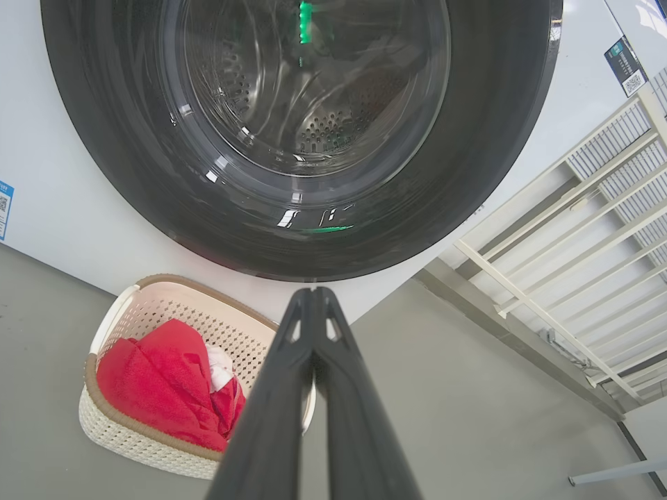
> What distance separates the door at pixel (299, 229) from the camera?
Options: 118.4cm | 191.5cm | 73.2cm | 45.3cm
45.3cm
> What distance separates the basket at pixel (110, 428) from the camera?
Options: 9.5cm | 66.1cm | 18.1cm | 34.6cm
34.6cm
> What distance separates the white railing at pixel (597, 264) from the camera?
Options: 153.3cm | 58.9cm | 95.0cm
153.3cm
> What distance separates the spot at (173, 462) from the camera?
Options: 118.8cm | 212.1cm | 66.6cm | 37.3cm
37.3cm
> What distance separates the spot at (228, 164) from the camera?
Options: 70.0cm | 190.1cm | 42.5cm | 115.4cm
42.5cm
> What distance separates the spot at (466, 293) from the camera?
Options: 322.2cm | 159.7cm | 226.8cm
159.7cm
